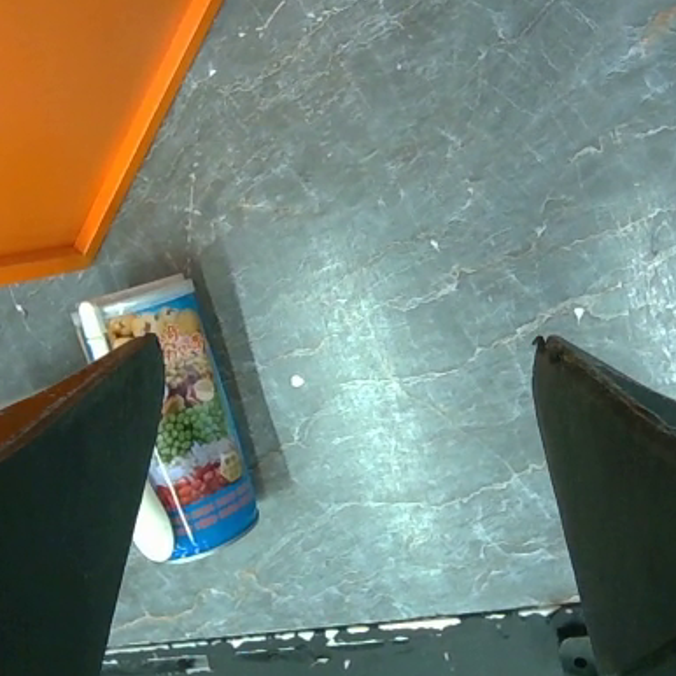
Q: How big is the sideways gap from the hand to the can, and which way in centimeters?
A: That's 7.7 cm left.
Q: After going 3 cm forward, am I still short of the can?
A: yes
